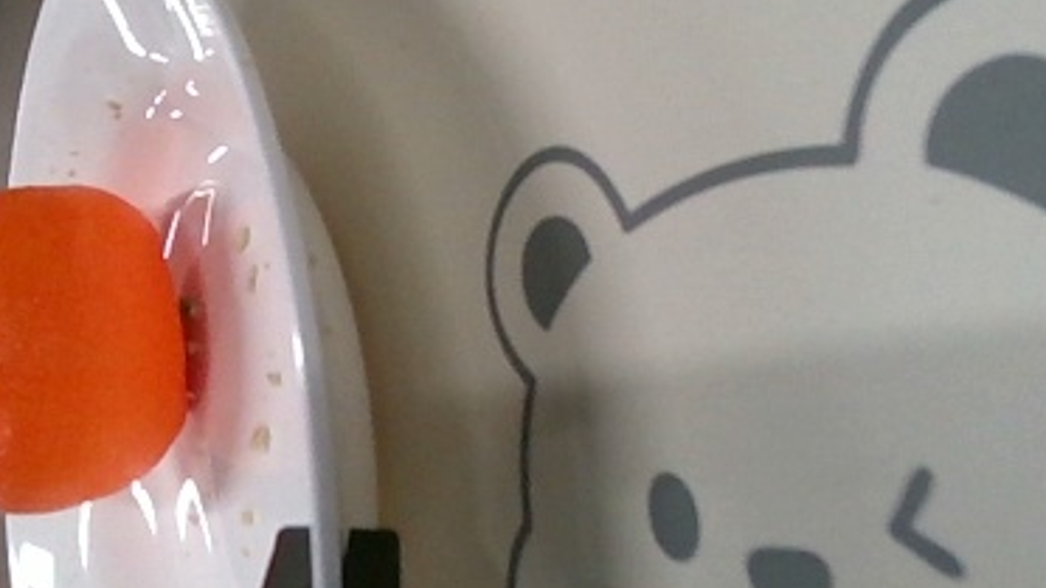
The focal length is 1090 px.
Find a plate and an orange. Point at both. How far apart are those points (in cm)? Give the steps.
Plate: pixel (144, 105), depth ≈ 26.3 cm
Orange: pixel (37, 294), depth ≈ 23.6 cm
Gap in the image plane ≈ 4.6 cm
Depth gap = 26.3 - 23.6 = 2.7 cm
Distance = √(gap in the image plane² + depth gap²) = √(4.6² + 2.7²) = 5.3 cm
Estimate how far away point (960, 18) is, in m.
0.103
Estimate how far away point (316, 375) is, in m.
0.140
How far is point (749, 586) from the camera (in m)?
0.125
